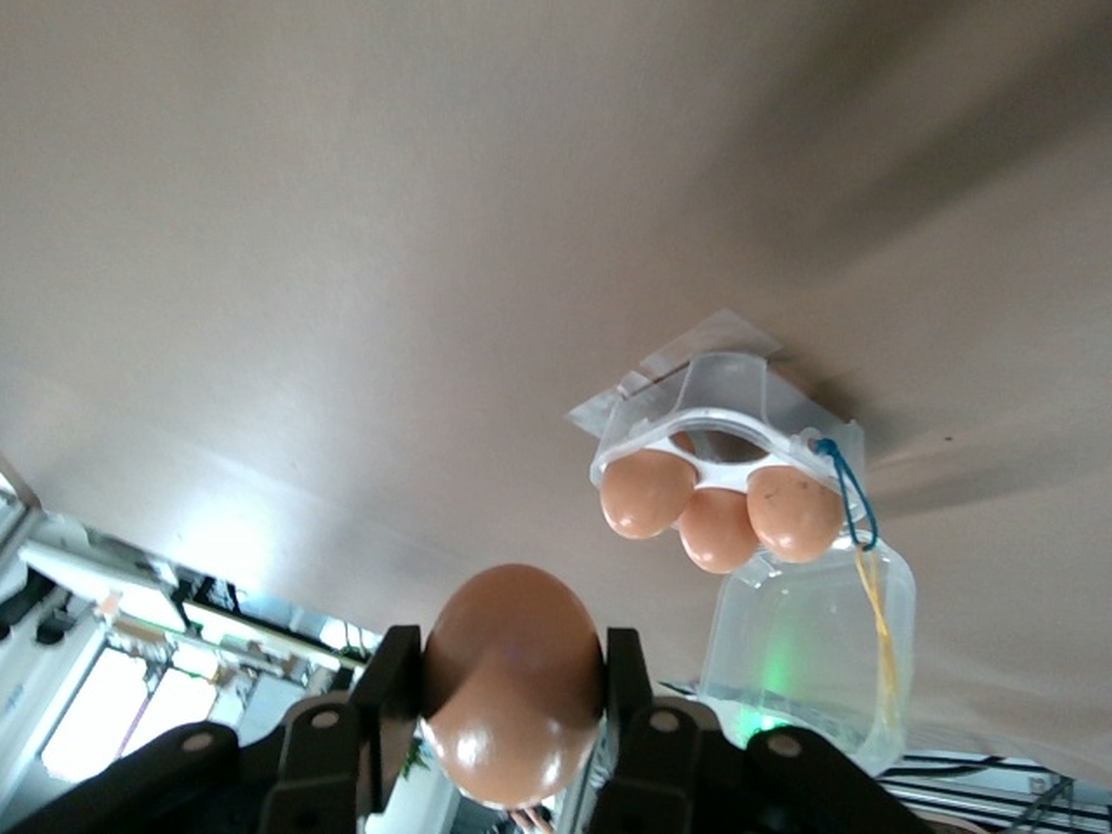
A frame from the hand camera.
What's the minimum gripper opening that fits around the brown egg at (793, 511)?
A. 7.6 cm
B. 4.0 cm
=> B.
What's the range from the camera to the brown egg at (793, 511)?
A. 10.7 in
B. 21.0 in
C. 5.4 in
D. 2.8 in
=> A.
